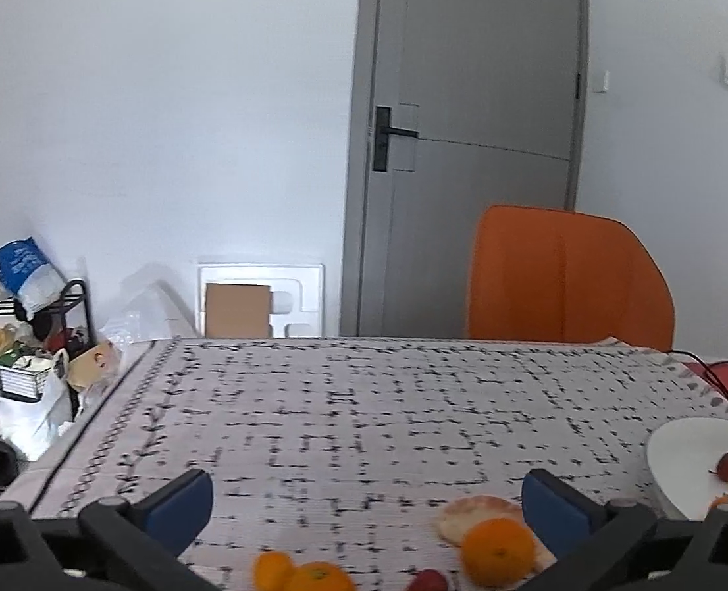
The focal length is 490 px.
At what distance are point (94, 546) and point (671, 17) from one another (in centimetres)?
168.4

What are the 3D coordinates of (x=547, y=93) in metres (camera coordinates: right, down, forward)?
(0.683, -0.787, 1.665)

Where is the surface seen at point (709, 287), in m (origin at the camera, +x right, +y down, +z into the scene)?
(0.897, -0.049, 1.049)

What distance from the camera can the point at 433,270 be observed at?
1.818 m

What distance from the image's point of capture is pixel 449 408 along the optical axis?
1.420 ft

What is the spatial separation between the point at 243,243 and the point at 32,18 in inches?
52.67

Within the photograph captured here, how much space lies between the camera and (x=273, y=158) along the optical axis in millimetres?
1664

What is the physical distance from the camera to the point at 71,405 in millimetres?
1471

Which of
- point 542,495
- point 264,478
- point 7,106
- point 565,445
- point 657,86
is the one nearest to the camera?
point 542,495

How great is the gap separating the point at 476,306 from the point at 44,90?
1.782m

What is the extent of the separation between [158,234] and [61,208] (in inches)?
17.03

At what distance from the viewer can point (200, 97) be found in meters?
1.575

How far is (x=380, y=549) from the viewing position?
26.9cm

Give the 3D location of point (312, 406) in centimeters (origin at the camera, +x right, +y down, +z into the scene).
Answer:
(-4.6, 9.8, 42.8)

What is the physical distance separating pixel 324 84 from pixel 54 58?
106.6 cm

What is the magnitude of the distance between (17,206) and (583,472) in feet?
6.769

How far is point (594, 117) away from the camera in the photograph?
1.612m

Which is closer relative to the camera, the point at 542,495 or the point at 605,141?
the point at 542,495

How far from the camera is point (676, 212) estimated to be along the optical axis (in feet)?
3.897

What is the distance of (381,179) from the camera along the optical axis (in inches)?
67.29

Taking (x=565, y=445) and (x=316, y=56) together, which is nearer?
(x=565, y=445)

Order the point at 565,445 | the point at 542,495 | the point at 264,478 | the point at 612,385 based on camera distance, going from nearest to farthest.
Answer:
the point at 542,495 → the point at 264,478 → the point at 565,445 → the point at 612,385

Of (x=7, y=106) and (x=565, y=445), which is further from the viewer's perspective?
(x=7, y=106)
